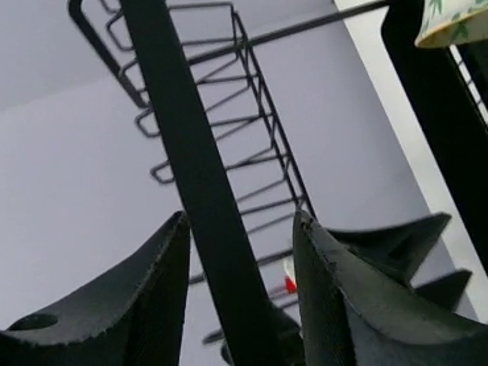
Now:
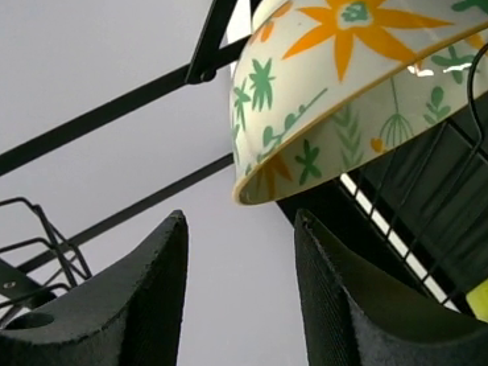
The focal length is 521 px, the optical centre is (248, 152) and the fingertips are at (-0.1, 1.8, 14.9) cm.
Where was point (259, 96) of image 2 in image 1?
out of view
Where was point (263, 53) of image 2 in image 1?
out of view
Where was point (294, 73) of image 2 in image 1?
out of view
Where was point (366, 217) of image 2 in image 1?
[463, 84]
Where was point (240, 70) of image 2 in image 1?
out of view
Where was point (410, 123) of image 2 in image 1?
out of view
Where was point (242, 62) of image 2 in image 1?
out of view
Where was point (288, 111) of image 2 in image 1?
out of view
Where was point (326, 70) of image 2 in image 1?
out of view
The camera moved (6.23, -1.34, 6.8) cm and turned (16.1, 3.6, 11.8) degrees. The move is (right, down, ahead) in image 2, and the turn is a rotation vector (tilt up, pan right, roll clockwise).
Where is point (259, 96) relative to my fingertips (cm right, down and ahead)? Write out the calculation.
Same point in image 1: out of view, so can't triangulate
Depth ≈ 15.0 cm
Right of the camera = (x - centre x) * depth / focal length = (259 - 248) * 15.0 / 521 = 0.3 cm
Down from the camera = (y - centre y) * depth / focal length = (96 - 152) * 15.0 / 521 = -1.6 cm
From the fingertips = (right, down, depth) - fingertips = (0.3, -1.6, 15.0) - (-0.1, 1.8, 14.9) = (0.4, -3.4, 0.1) cm
If I closed now, would that point be between the fingertips? no
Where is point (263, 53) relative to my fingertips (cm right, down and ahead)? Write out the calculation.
Same point in image 1: out of view, so can't triangulate
Depth ≈ 15.3 cm
Right of the camera = (x - centre x) * depth / focal length = (263 - 248) * 15.3 / 521 = 0.4 cm
Down from the camera = (y - centre y) * depth / focal length = (53 - 152) * 15.3 / 521 = -2.9 cm
From the fingertips = (right, down, depth) - fingertips = (0.4, -2.9, 15.3) - (-0.1, 1.8, 14.9) = (0.5, -4.7, 0.4) cm
If I closed now, would that point be between the fingertips? no
